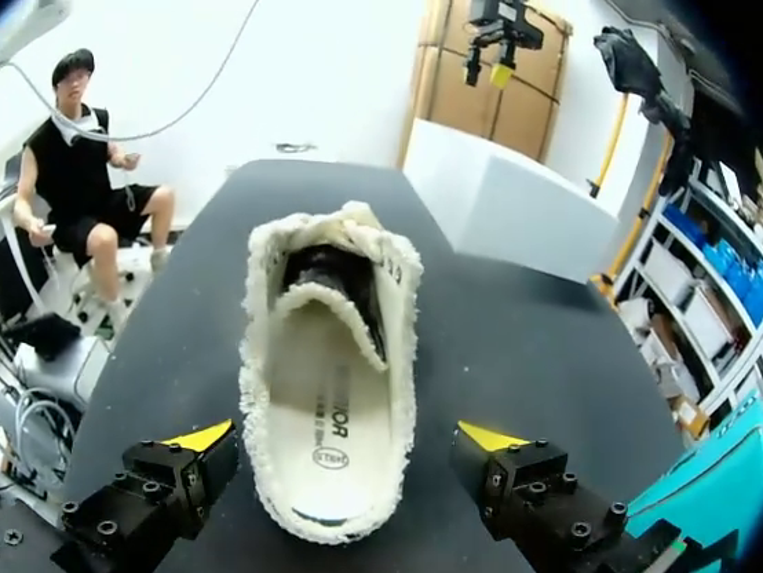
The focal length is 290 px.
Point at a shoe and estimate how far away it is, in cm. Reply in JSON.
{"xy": [327, 350], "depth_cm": 17.0}
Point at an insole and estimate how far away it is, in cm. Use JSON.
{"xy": [329, 400], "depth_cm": 15.3}
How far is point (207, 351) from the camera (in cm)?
19.8
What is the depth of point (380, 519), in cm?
9.7
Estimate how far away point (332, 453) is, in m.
0.132
